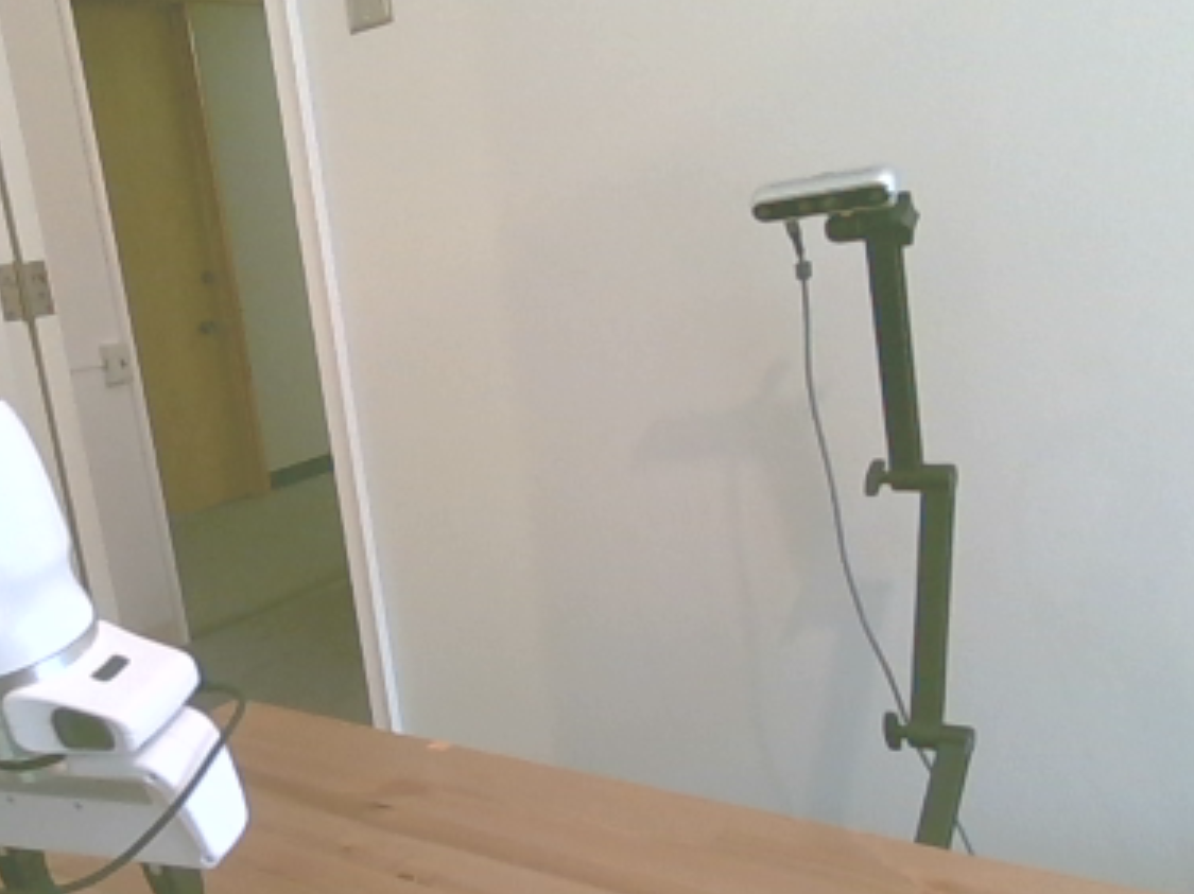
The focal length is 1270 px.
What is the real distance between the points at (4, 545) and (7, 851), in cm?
21.1
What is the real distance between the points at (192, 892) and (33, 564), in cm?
21.1
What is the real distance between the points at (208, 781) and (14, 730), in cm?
9.7
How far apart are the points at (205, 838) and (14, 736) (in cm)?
10.6
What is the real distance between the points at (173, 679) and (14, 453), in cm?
13.3
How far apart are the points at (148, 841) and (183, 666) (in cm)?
9.4
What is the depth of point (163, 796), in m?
0.630
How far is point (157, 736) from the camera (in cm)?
61.9
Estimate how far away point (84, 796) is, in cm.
65.1
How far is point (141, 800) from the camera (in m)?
0.637
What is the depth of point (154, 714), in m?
0.608
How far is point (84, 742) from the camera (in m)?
0.610
